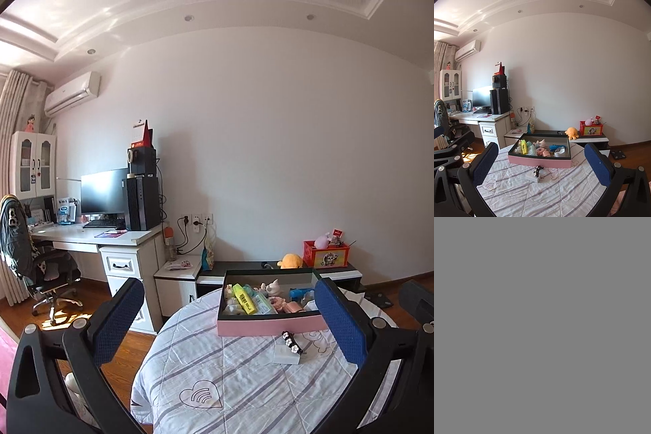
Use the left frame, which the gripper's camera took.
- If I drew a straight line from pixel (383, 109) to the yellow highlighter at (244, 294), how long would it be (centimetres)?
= 208.9
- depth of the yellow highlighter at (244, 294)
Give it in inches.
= 18.0
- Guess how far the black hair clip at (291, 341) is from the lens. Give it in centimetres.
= 31.3
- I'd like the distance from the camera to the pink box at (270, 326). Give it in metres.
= 0.373
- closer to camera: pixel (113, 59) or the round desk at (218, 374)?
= round desk at (218, 374)
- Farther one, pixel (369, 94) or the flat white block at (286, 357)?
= pixel (369, 94)
